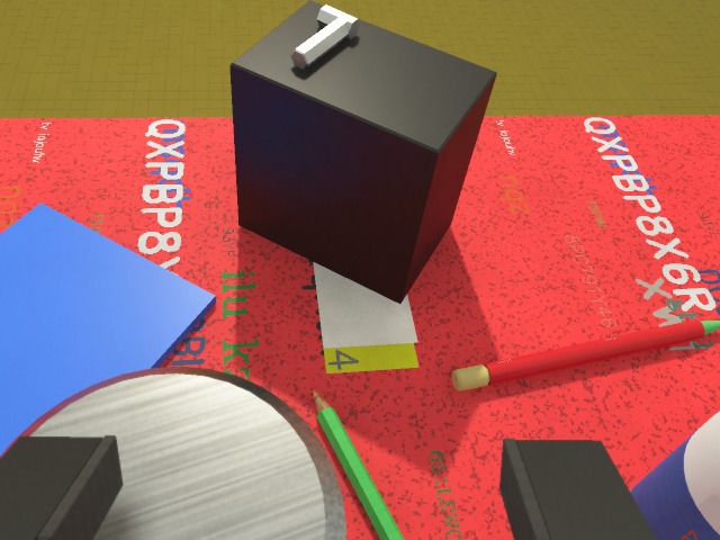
**Question:** Say the depth of the box at (354, 147).
**Answer:** The camera is 248 millimeters from the box at (354, 147).

**Question:** Tell me the distance from the viewpoint to the surface at (218, 74).
**Answer:** 1464 millimeters from the camera.

**Question:** Work out how far the hex key at (325, 38) is from the camera's viewpoint.
**Answer:** Somewhere near 254 millimeters.

**Question:** Which is the closer of the two, the surface at (447, 8) or the pen at (581, 354)?
**Answer:** Looks like the pen at (581, 354).

